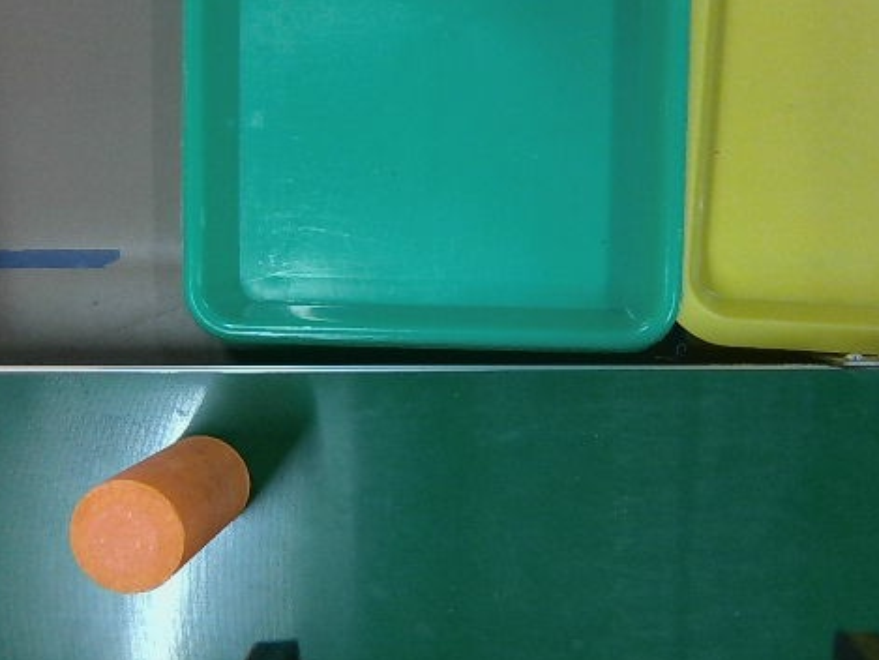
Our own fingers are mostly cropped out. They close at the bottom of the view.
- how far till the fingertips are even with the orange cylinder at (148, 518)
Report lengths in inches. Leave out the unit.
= 6.5
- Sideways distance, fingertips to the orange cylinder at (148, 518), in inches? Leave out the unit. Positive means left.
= +5.6
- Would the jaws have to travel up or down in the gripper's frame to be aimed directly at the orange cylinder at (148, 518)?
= down
